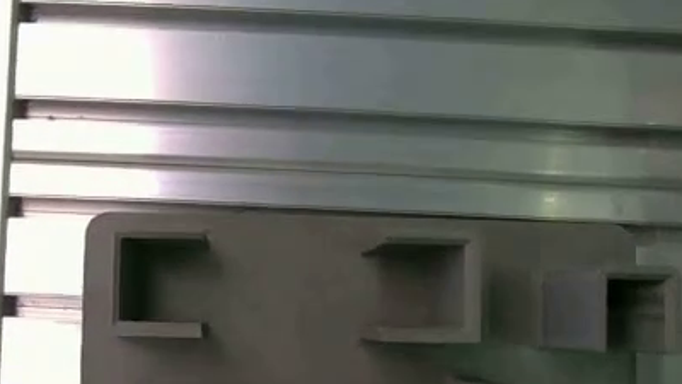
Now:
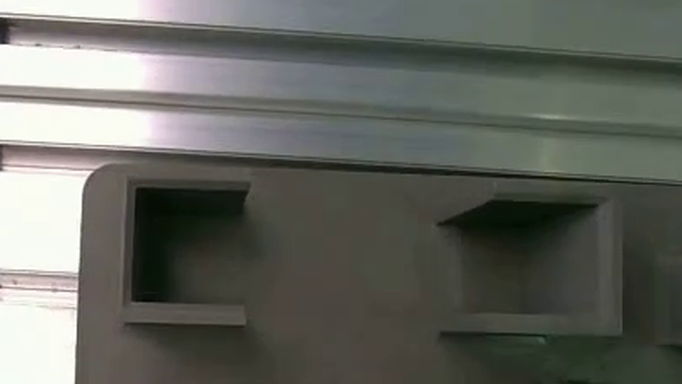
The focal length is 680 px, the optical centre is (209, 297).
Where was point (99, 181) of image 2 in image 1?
[95, 231]
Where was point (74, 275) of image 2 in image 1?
[79, 297]
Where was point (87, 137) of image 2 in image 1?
[90, 190]
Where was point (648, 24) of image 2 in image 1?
[530, 94]
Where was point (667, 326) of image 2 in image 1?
[540, 333]
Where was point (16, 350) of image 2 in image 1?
[35, 355]
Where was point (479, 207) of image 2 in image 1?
[380, 246]
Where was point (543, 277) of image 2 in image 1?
[436, 297]
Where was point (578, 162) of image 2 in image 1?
[474, 204]
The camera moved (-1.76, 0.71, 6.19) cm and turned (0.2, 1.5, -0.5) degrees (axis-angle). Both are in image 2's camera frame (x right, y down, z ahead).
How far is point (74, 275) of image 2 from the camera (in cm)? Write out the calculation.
In image 1: (79, 297)
Lens distortion: small
Corrected for the turn = (79, 297) rotated by (-0.2, -1.5, 0.5) degrees = (60, 298)
Parallax in y = 298 - 275 = 23 px
Pixels from centre = 298 - 297 = 1 px
Depth = (focal length * move down - pixels from centre * move ahead) / parallax = (680 * 0.71 - 1 * 6.19) / 23 = (482.8 - 6.19) / 23 = 476.61 / 23 = 20.7 cm
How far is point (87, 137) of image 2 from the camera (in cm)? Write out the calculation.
In image 1: (90, 190)
Lens distortion: small
Corrected for the turn = (90, 190) rotated by (-0.2, -1.5, 0.5) degrees = (73, 191)
Parallax in y = 191 - 137 = 54 px
Pixels from centre = 191 - 297 = -106 px
Depth = (focal length * move down - pixels from centre * move ahead) / parallax = (680 * 0.71 - (-106) * 6.19) / 54 = (482.8 - (-656.14)) / 54 = 1138.94 / 54 = 21.1 cm
